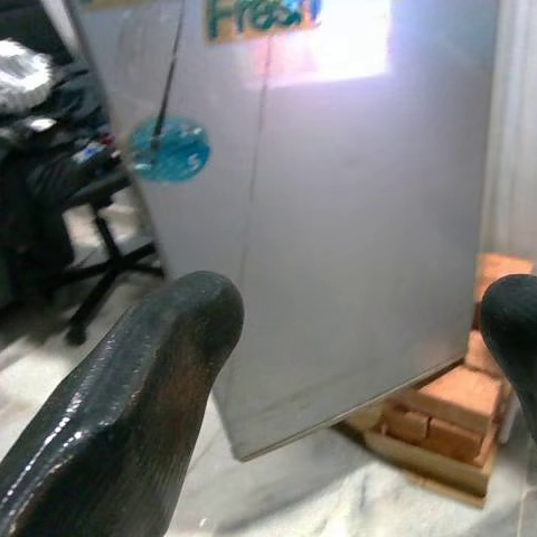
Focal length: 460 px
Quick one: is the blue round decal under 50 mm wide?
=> Nope.
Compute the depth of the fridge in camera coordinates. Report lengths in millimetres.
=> 494
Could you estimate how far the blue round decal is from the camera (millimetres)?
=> 432
